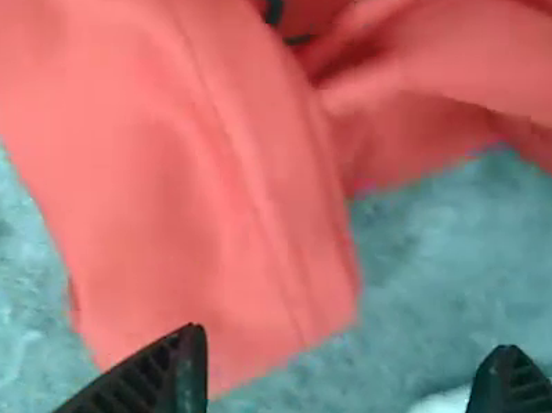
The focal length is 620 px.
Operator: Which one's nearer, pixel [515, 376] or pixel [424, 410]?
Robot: Pixel [515, 376] is the nearer one.
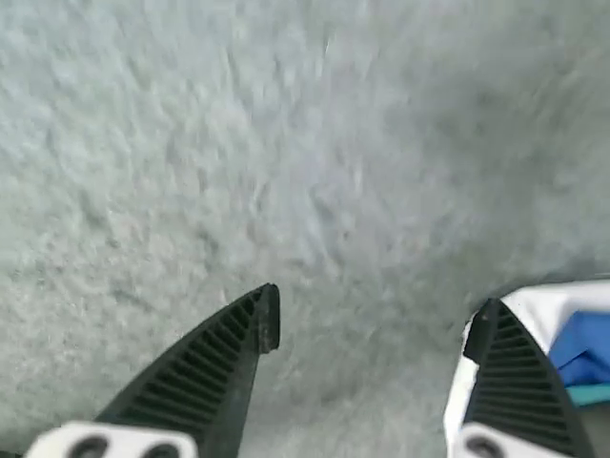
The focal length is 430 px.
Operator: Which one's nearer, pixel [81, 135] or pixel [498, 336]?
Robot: Pixel [498, 336] is the nearer one.
